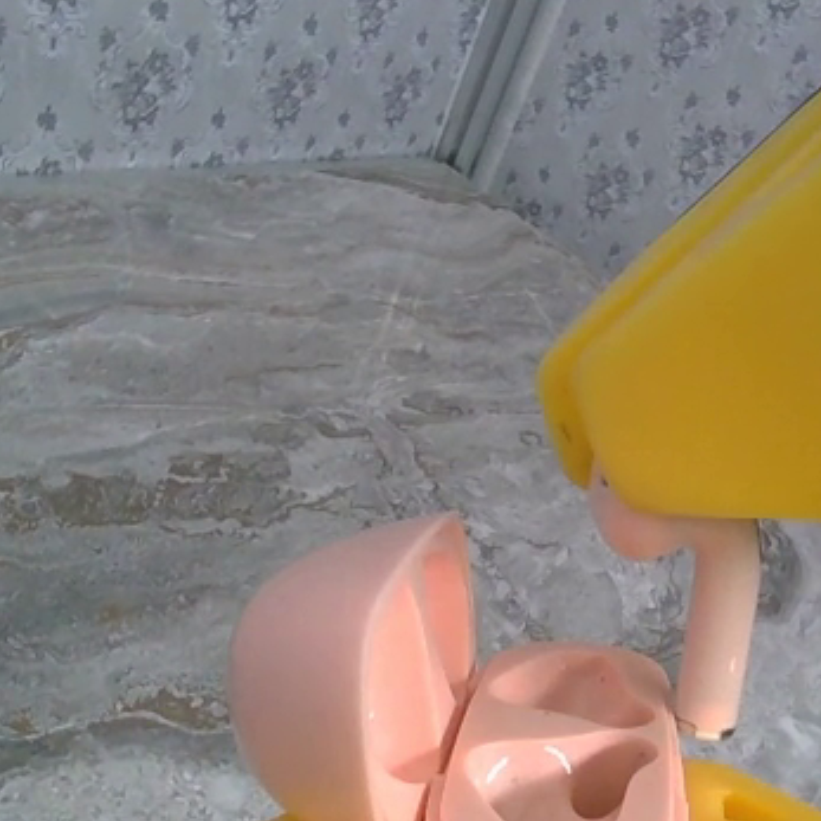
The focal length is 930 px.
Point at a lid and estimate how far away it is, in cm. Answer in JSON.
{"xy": [353, 644], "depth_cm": 6.5}
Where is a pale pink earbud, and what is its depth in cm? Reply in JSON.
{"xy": [727, 545], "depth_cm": 8.6}
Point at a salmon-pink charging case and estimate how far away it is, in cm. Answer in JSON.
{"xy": [533, 770], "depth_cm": 7.8}
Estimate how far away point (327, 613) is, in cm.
6.8
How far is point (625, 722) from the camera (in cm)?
8.7
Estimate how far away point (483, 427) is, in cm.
47.6
